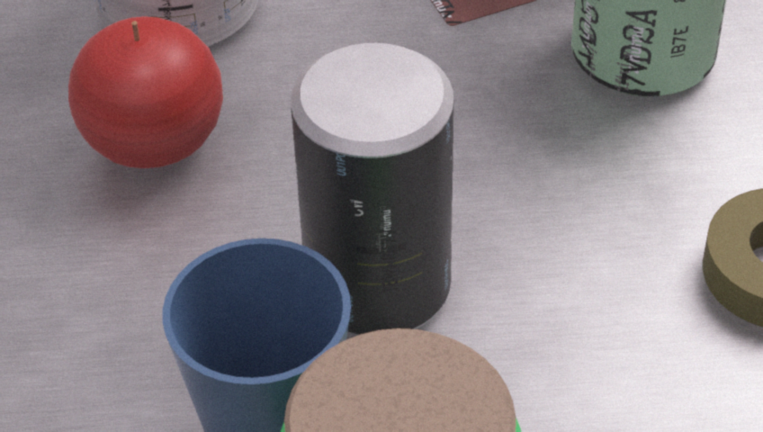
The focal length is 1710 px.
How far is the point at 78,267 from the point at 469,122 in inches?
8.09

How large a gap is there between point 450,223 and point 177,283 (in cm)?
13.0

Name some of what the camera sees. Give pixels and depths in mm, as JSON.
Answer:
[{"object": "can", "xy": [378, 179], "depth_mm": 680}]

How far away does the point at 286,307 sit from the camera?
27.74 inches

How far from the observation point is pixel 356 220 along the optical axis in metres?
0.70

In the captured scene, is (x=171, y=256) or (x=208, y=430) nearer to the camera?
(x=208, y=430)

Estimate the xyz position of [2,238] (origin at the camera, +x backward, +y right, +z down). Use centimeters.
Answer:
(-80.4, -17.8, 1.0)

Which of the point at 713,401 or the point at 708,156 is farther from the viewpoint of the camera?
the point at 708,156

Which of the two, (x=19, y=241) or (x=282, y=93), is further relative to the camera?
(x=282, y=93)

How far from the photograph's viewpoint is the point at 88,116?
79.5cm

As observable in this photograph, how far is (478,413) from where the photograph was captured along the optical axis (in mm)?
606

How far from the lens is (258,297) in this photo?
0.70m

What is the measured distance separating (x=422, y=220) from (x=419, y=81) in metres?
0.06

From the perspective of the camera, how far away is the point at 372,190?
685 millimetres

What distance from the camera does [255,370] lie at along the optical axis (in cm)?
72.9

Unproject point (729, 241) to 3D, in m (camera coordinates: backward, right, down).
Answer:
(-0.768, 0.156, 0.012)

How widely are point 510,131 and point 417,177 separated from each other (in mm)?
168

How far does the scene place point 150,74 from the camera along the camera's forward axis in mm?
786
